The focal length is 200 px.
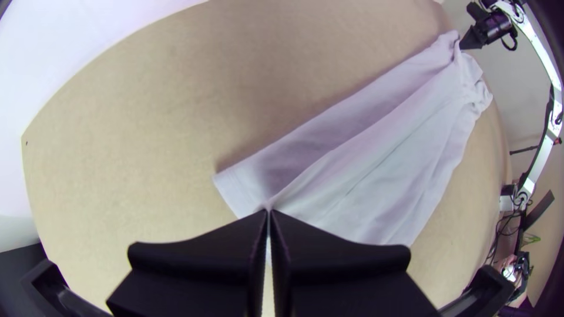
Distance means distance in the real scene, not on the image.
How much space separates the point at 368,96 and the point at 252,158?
0.495ft

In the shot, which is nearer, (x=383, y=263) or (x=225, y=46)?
(x=383, y=263)

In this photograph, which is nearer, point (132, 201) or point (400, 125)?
point (132, 201)

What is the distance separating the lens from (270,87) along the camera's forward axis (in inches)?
7.71

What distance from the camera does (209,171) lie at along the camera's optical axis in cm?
17.7

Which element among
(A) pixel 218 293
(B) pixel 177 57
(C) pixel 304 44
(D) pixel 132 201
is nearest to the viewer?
(A) pixel 218 293

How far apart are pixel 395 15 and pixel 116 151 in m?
0.500

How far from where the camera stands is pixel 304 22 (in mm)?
216

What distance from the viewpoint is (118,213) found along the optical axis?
6.16 inches

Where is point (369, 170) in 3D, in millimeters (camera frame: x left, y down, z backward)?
(-101, 10, -189)

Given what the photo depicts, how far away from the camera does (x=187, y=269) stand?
0.122 ft

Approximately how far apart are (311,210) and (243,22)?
22.3 centimetres

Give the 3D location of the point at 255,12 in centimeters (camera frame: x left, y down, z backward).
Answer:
(1.8, -18.9, -20.6)

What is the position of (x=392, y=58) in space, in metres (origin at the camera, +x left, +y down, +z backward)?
(-0.184, -0.153, -0.236)

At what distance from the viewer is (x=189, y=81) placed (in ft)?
0.600

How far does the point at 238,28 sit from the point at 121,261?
290mm

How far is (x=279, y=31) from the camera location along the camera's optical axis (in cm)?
20.7

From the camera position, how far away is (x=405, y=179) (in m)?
0.199

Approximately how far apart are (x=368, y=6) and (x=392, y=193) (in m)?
0.316

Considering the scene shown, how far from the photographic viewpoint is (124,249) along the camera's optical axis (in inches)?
6.02

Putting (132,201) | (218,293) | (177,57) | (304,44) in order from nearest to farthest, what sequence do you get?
(218,293) < (132,201) < (177,57) < (304,44)

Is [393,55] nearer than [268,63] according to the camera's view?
No

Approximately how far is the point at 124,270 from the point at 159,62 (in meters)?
0.228
